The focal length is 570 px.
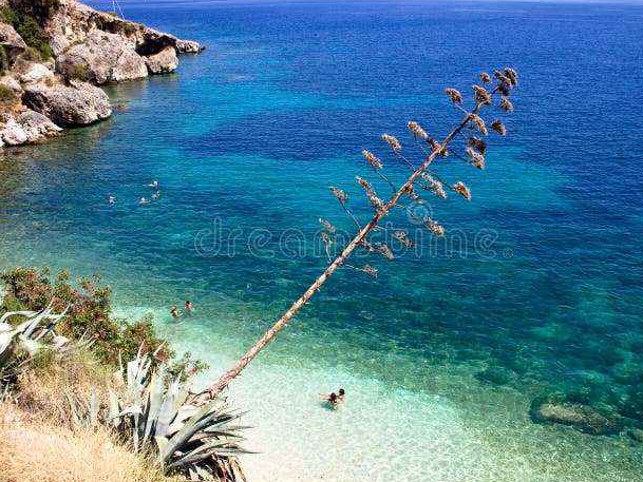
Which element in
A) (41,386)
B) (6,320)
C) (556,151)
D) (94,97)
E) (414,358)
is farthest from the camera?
(94,97)

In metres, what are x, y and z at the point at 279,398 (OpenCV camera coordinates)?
(-1.57, 5.91, 21.54)

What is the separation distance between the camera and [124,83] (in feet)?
266

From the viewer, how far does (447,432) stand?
1985cm

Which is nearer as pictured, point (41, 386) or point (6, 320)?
point (41, 386)

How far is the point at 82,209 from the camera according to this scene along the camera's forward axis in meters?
38.7

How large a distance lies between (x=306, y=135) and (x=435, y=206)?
21.4m

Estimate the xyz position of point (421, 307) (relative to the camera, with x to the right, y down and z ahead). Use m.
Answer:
(4.94, 3.26, 27.61)

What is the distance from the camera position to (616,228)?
115 ft

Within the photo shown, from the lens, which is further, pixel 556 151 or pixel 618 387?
pixel 556 151

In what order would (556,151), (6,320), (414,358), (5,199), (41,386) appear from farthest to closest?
1. (556,151)
2. (5,199)
3. (414,358)
4. (6,320)
5. (41,386)

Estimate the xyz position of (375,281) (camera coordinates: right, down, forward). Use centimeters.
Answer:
(289, 214, 3016)

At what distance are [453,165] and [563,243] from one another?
1696 cm

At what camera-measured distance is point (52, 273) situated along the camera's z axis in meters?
29.9

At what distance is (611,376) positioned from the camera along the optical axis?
22.6 metres

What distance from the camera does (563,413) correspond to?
20629 millimetres

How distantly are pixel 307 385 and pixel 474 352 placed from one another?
24.4 ft

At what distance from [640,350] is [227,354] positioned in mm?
17867

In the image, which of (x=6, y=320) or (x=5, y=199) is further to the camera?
(x=5, y=199)

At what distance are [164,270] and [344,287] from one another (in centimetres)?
980

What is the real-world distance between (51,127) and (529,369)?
1938 inches

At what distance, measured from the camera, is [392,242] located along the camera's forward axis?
112ft

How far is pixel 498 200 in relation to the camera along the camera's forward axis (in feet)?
132
